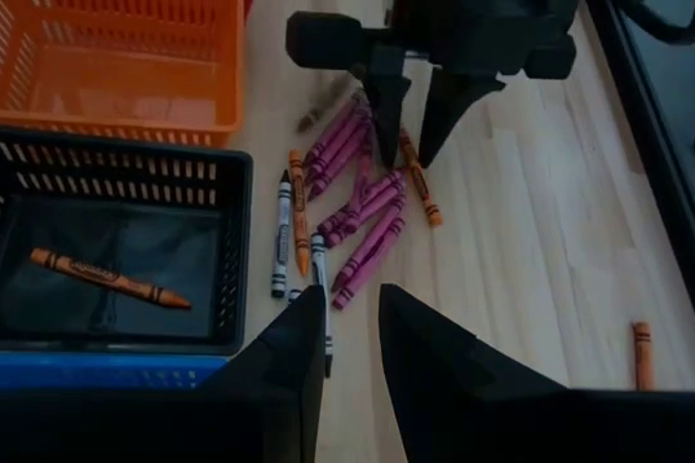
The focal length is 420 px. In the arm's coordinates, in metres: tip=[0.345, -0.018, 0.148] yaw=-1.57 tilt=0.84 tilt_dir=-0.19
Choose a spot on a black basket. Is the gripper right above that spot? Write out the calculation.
Black basket: at (234, 243)
Going straight down, the gripper lands at: (274, 378)
Offset right in the picture ≈ -0.030 m
Offset up in the picture ≈ 0.066 m
Picture right, in the arm's axes = (cos(yaw), sin(yaw)) = (cos(-1.57), sin(-1.57)) = (0.001, -1.000)
Picture up, in the arm's axes = (-sin(yaw), cos(yaw)) = (1.000, 0.001)
Move = offset right × picture right + offset up × picture up = -0.030 × (0.001, -1.000) + 0.066 × (1.000, 0.001) = (0.066, 0.030) m
New position = tip + move = (0.345, -0.018) + (0.066, 0.030) = (0.411, 0.012) m
Length of the move = √(0.066² + 0.030²) = 0.072 m
Lined up (within 0.02 m)? 0.072 ≥ 0.02, so no
